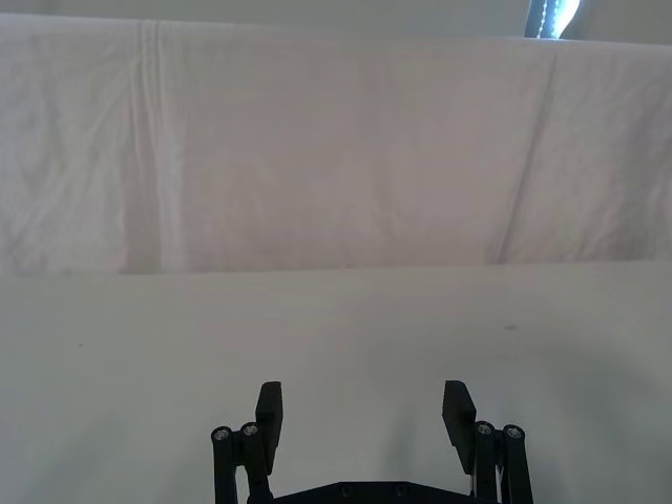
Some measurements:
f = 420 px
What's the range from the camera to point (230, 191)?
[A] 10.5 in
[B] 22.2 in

B

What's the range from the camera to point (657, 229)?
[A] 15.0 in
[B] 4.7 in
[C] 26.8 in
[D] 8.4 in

C

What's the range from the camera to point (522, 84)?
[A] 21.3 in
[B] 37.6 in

A

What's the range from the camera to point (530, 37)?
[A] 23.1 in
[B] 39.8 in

A

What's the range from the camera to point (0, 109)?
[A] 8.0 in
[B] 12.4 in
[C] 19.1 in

C

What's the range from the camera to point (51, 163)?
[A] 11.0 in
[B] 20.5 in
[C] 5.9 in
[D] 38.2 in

B

